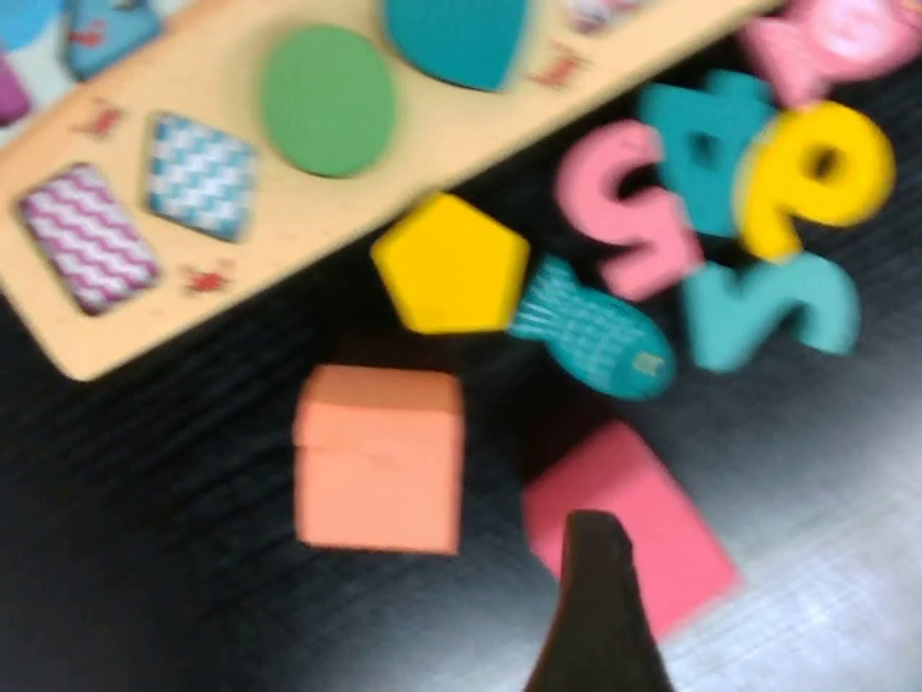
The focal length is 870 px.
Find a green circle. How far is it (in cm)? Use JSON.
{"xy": [327, 103], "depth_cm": 21.9}
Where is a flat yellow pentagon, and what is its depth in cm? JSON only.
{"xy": [451, 264], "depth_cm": 22.0}
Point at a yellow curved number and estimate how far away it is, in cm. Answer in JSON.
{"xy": [813, 165], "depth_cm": 22.7}
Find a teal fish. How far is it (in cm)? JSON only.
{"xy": [594, 336], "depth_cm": 23.1}
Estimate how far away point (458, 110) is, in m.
0.224
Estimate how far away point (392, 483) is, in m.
0.209
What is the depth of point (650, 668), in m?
0.077
